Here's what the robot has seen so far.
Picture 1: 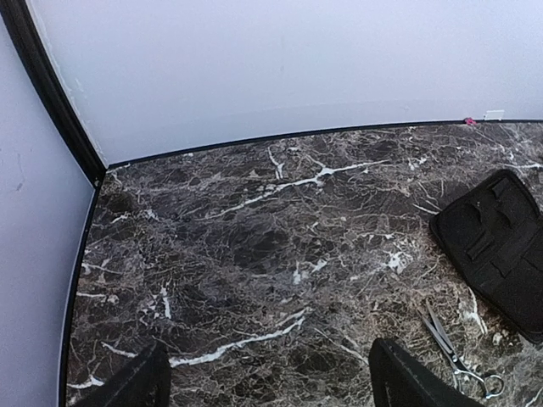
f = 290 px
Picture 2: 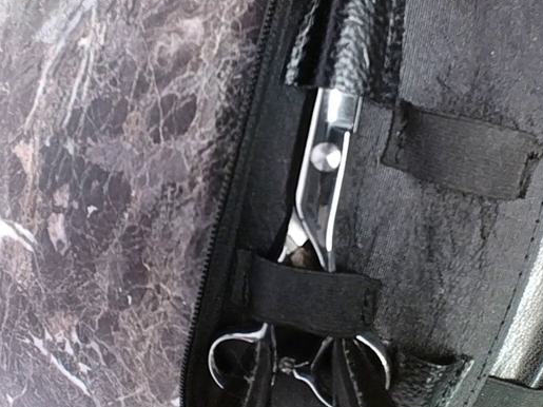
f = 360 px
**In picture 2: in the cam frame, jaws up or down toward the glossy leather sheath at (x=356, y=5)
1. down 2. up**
2

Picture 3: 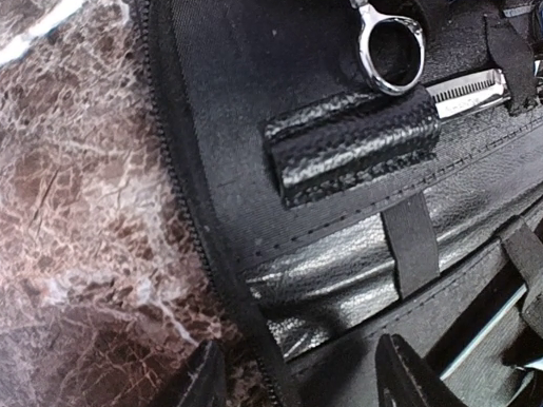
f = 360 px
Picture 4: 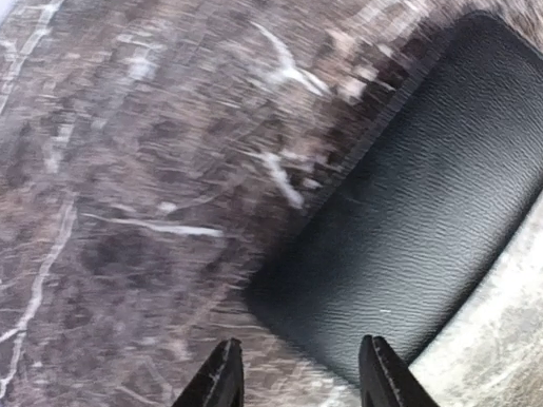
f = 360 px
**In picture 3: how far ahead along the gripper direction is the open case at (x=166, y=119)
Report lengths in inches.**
0.5 in

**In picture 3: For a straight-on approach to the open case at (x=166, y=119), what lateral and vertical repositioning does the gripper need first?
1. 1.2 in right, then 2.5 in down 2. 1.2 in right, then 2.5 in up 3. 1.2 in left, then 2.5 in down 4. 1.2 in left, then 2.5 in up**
4

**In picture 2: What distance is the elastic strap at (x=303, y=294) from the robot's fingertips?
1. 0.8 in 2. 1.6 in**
1

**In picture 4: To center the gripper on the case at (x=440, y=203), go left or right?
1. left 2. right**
2

